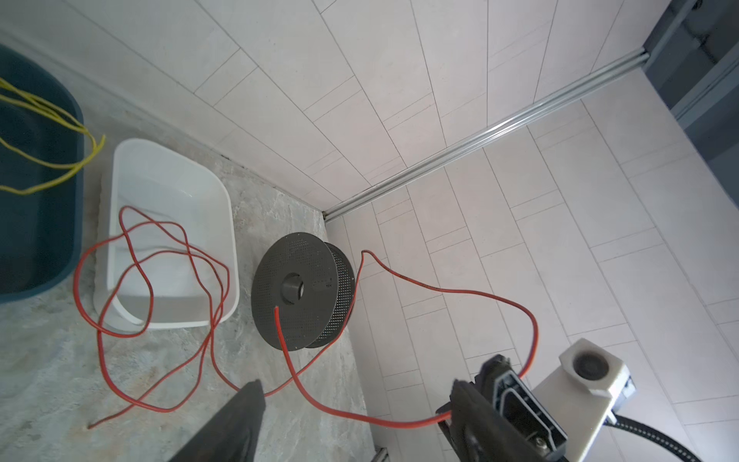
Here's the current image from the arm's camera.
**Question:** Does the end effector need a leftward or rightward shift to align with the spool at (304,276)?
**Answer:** My answer: left.

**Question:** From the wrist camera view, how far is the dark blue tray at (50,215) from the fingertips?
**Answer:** Roughly 38.5 centimeters.

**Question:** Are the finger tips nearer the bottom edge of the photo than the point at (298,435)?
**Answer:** No.

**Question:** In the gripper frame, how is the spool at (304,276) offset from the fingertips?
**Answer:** It's 9.0 centimeters left, 16.6 centimeters down and 33.1 centimeters forward.

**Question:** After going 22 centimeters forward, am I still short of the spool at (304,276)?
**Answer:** yes

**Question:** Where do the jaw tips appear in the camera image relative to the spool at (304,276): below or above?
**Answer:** In the camera image, the jaw tips are below the spool at (304,276).

